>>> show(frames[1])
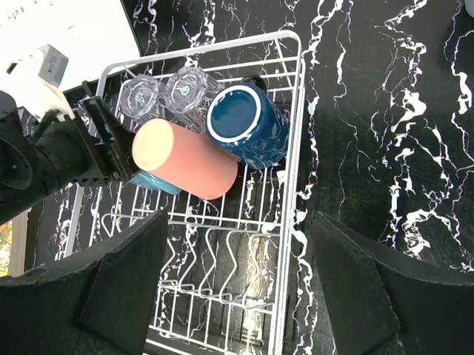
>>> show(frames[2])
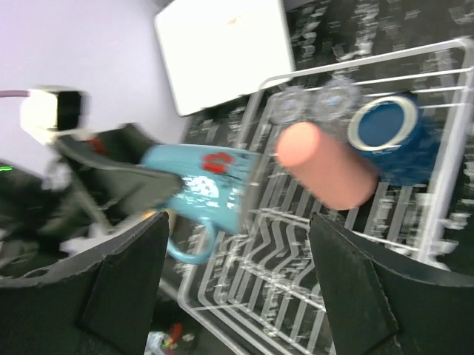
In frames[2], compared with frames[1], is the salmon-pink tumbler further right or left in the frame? right
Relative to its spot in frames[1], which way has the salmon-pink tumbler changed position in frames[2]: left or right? right
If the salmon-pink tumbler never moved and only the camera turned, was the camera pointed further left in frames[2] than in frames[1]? yes
